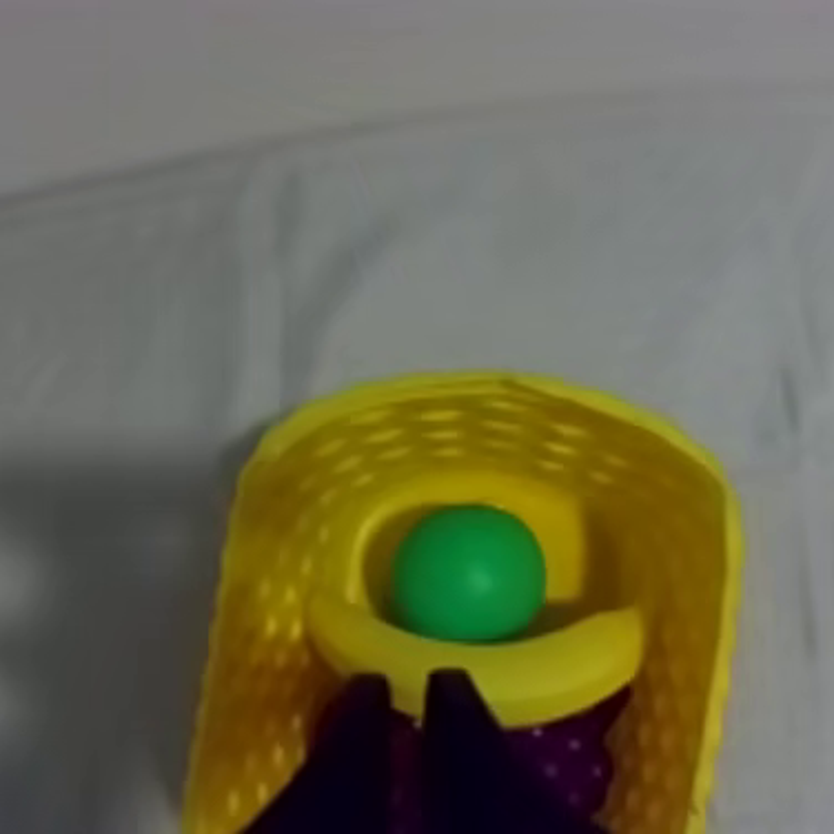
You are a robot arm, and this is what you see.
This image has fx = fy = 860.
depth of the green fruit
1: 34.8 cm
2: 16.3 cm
1: 34.8 cm
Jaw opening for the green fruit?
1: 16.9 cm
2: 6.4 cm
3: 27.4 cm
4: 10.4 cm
2: 6.4 cm
